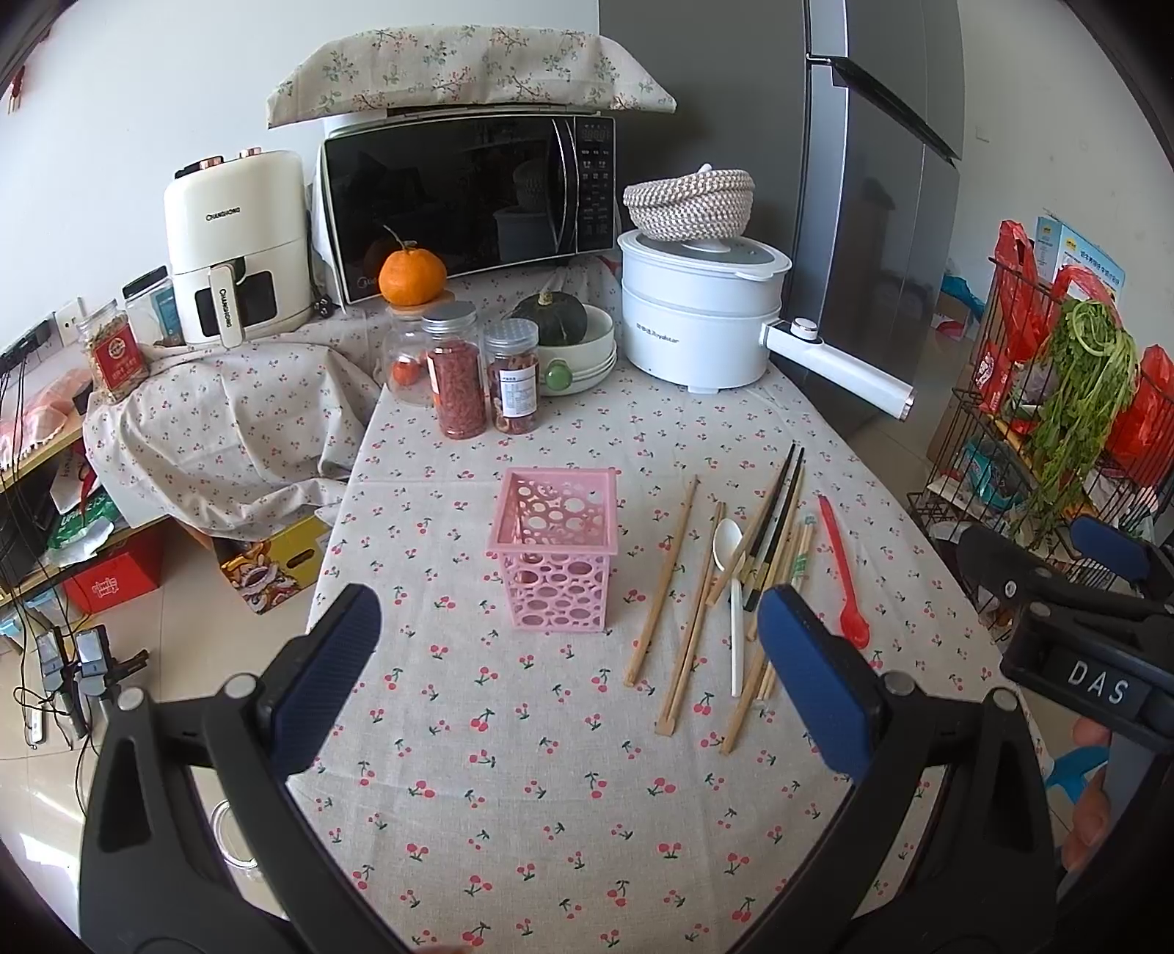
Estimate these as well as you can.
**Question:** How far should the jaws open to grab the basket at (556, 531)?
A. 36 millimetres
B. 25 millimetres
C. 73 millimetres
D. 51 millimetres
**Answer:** C.

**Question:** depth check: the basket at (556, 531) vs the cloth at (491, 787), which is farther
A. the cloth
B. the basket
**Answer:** B.

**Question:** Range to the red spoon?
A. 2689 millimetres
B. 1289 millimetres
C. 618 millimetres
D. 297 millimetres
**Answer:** D.

